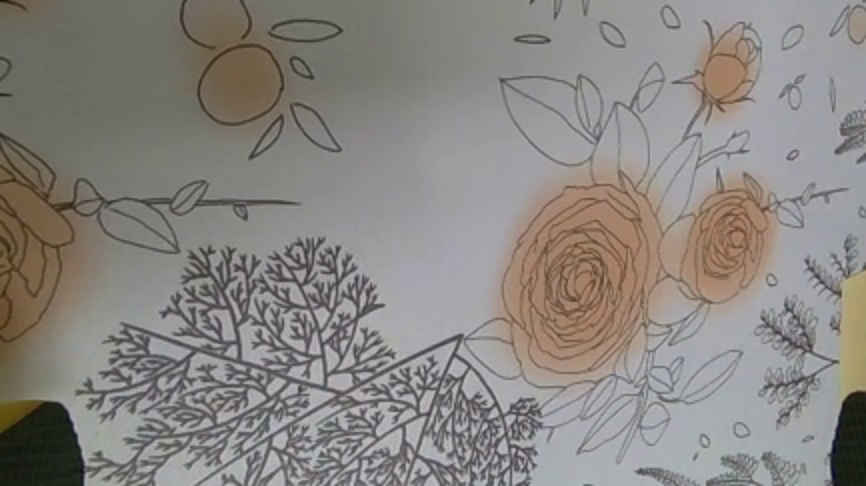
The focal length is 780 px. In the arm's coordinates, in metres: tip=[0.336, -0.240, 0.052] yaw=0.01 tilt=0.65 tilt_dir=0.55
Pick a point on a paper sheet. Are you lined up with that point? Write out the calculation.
Paper sheet: pixel (395, 85)
Where the gripper would land if it went straight down: (327, 335)
Error right in the image ≈ 0.013 m
Error up in the image ≈ 0.039 m
Image right, in the arm's axes = (cos(yaw), sin(yaw)) = (cos(0.01), sin(0.01)) = (1.000, 0.010)
Image up, in the arm's axes = (-sin(yaw), cos(yaw)) = (-0.010, 1.000)
Move = error right * image right + error up * image up = 0.013 * (1.000, 0.010) + 0.039 * (-0.010, 1.000) = (0.013, 0.039) m
Goal = tip + move = (0.336, -0.240) + (0.013, 0.039) = (0.349, -0.201) m
Distance to move = sqrt(0.013^2 + 0.039^2) = 0.041 m
Lined up (within 0.02 m)? 0.041 >= 0.02, so no
